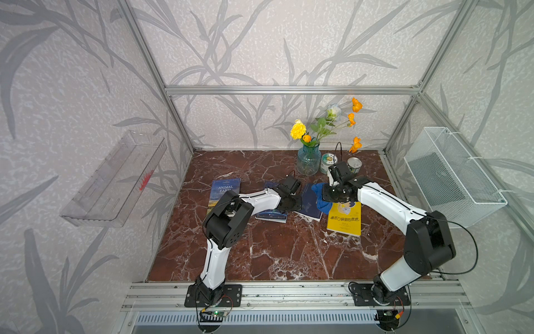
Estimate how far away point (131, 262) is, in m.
0.781
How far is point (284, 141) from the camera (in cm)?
124.0
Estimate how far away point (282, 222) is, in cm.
93.3
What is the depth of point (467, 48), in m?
0.743
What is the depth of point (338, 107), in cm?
103.3
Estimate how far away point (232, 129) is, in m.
1.164
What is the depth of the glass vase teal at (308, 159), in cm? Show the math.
Real span ≈ 12.1 cm
Opposite edges: (296, 159), (319, 159)
Apparent span = 319 − 296 = 23 px
Focal length ≈ 200 px
Distance = focal length × real span / apparent span = 200 × 12.1 / 23 = 105.2 cm
